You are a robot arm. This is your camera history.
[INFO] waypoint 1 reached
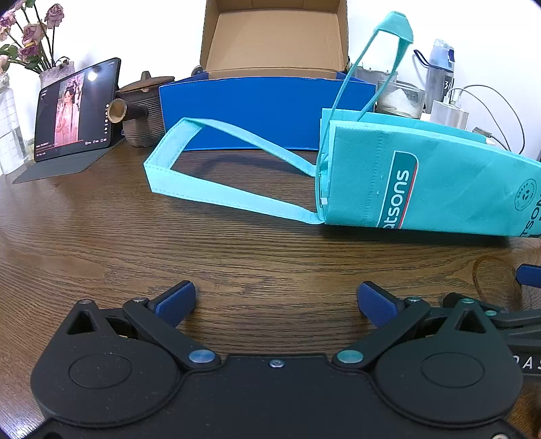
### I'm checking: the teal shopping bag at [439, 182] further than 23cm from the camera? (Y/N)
N.

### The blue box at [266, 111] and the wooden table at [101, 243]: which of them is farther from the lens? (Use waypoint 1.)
The blue box, it's more distant.

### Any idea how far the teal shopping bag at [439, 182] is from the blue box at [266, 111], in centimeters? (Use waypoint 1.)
That's roughly 23.0cm.

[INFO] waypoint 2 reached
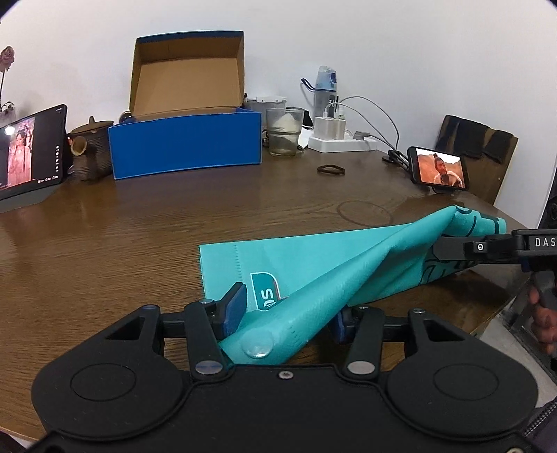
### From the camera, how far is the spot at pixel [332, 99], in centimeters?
76.5cm or so.

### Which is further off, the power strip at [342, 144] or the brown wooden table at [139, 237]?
It's the power strip.

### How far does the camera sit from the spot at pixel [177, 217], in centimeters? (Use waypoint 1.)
Somewhere near 21.7cm.

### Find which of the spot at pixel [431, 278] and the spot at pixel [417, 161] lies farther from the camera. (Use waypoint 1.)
That's the spot at pixel [431, 278].

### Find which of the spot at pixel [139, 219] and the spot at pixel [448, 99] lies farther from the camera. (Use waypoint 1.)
The spot at pixel [448, 99] is the more distant one.

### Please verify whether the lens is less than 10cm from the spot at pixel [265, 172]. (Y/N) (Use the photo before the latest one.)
N.

